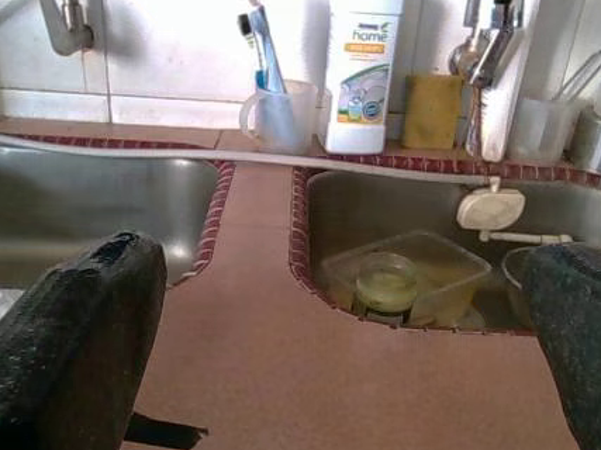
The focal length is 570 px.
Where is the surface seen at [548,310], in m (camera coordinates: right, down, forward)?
(0.042, 0.014, 0.096)

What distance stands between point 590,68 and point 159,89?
0.549m

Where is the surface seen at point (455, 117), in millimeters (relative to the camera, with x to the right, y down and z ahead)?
(195, -136, 707)

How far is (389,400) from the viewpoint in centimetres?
32.4

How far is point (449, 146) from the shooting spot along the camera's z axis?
72.4 centimetres

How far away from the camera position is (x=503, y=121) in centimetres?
67.0

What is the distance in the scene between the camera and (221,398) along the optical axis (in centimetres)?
31.8

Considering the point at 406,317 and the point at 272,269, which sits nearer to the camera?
the point at 272,269

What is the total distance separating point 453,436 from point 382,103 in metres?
0.438

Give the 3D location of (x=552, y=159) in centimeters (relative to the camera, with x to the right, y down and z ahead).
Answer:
(31.6, -8.3, 70.4)

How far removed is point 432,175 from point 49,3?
0.471 metres

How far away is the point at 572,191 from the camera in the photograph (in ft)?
2.243

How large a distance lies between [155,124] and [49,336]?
0.714 metres

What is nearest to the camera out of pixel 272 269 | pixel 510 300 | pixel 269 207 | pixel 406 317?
pixel 272 269

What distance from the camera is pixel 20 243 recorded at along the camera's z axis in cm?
70.4

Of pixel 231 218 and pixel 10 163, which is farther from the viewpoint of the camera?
pixel 10 163

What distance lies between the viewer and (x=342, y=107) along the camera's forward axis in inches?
25.73

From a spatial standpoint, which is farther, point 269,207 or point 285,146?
point 285,146

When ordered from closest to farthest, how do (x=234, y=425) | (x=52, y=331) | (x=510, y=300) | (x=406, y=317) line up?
(x=52, y=331) → (x=234, y=425) → (x=406, y=317) → (x=510, y=300)

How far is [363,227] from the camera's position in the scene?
0.689 meters

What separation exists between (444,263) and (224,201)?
0.286 metres

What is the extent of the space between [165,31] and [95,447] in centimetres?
69.1

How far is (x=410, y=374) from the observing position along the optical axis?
1.125ft
